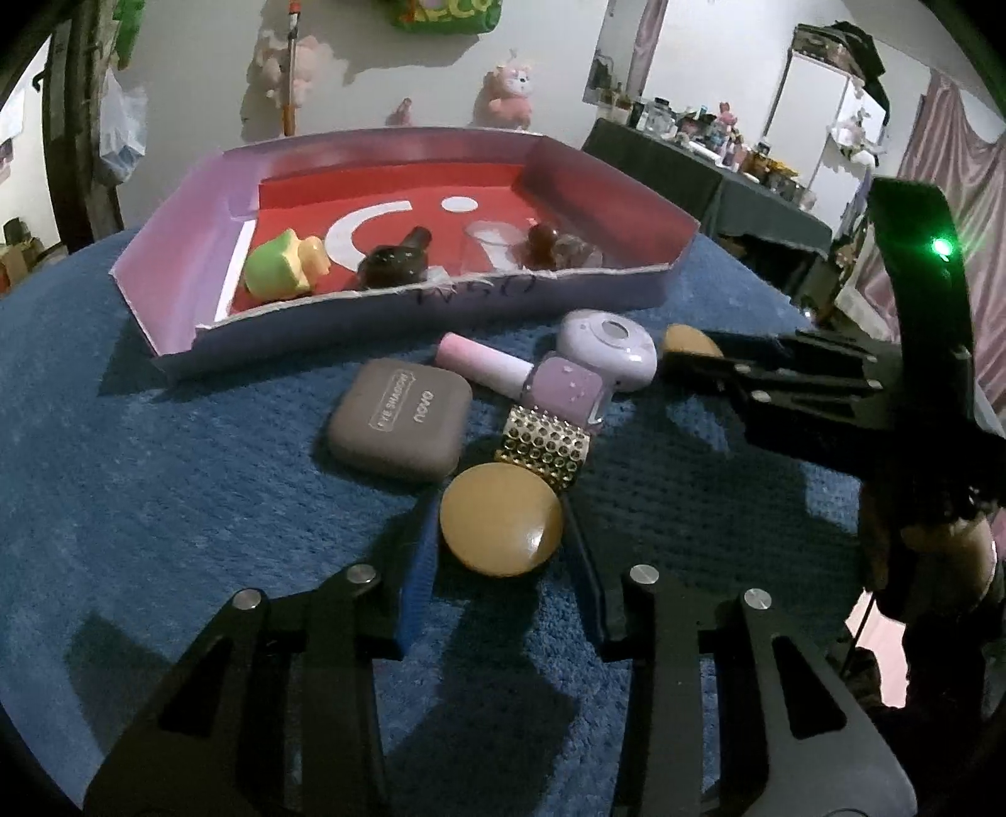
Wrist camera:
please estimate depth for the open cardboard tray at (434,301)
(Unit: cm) 16.6 centimeters
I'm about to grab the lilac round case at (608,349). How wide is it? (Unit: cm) 5.2 centimeters
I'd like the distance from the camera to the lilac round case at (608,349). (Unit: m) 0.173 meters
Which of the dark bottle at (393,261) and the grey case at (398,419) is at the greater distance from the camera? The dark bottle
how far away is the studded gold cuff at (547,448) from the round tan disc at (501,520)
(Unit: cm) 3.1 centimeters
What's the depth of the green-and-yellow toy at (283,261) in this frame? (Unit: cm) 16.5 centimeters
